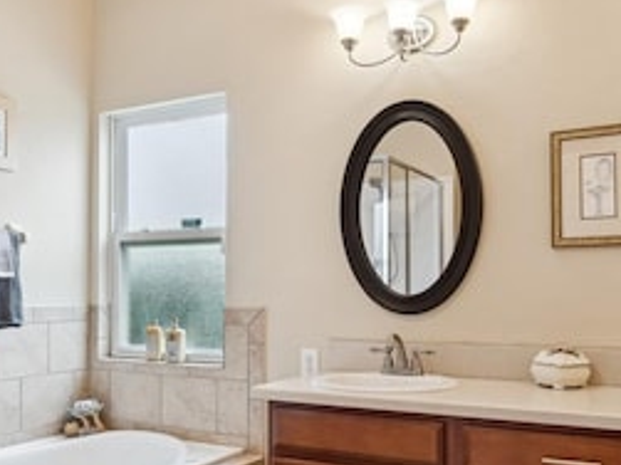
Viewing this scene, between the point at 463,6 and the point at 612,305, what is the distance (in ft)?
3.75

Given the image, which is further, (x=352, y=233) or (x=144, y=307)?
(x=144, y=307)

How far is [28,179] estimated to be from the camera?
314 cm

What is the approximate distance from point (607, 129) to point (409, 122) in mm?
683

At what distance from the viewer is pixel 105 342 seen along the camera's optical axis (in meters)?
3.39

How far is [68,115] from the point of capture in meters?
3.38

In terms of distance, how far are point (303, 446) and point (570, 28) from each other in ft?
5.42

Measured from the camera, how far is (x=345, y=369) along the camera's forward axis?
279cm

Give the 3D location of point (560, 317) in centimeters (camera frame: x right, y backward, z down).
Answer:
(84, -248, 29)

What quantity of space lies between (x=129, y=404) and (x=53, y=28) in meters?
1.76

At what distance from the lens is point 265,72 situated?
3.09m

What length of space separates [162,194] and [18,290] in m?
0.82

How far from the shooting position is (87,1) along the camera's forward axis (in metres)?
3.53

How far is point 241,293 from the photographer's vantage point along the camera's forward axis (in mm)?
3070

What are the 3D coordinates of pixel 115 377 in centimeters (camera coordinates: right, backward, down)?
(-92, -329, 68)

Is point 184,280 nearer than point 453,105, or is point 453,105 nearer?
point 453,105

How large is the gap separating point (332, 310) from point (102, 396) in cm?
124

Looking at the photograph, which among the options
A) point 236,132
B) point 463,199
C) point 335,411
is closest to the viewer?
point 335,411

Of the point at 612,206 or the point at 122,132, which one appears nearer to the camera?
the point at 612,206

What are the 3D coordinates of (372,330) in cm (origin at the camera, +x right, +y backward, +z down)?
(23, -279, 38)

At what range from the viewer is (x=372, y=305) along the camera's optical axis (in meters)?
2.80

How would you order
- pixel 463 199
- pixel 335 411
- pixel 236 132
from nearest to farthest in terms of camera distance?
pixel 335 411, pixel 463 199, pixel 236 132

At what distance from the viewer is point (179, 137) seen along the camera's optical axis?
11.1ft
